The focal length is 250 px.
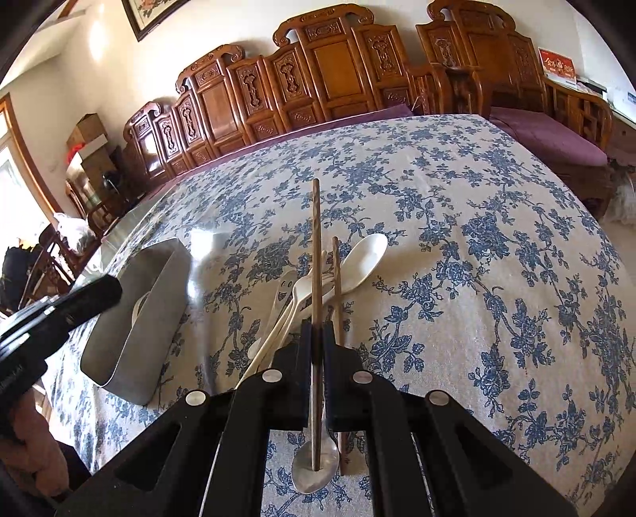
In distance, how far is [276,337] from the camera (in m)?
0.19

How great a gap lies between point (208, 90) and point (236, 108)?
0.25 m

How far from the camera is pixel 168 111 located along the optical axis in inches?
46.12

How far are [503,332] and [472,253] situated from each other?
0.08m

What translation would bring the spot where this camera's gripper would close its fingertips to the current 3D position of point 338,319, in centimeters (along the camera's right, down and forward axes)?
(1.7, 0.4, 6.3)

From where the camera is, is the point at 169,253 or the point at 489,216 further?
the point at 169,253

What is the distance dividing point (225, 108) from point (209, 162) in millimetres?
350

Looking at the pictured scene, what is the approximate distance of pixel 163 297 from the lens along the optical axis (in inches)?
9.12

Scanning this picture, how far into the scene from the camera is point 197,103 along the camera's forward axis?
112.1 cm

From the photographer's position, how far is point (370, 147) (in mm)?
409

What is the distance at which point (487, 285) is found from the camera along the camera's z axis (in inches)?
6.57

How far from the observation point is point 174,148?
4.338ft

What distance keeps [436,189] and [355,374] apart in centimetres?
26.8

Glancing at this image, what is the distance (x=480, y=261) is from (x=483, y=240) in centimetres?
2.8

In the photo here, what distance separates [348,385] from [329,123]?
46.78 inches

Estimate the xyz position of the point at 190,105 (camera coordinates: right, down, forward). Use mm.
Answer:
(-788, -1021, 1130)

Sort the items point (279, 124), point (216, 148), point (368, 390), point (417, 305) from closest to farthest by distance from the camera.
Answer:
point (368, 390), point (417, 305), point (279, 124), point (216, 148)

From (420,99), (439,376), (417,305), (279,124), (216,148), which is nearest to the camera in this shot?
(439,376)

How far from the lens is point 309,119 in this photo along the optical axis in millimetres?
1093

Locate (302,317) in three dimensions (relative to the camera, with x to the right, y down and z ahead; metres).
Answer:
(-0.012, 0.039, 0.196)

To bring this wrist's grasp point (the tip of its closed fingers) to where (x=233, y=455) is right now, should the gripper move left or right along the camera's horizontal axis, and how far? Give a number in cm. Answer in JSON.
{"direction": "left", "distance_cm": 2.2}

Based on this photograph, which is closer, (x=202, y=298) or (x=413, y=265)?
(x=413, y=265)

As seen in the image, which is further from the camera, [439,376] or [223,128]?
[223,128]

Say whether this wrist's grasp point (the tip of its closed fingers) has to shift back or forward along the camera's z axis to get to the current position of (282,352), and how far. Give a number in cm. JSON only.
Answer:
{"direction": "back", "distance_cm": 3.4}

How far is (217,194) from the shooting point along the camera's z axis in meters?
0.48

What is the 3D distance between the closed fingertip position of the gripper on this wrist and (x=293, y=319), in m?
0.07

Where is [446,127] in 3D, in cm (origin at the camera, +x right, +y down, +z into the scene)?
(27.8, -30.1, 40.5)
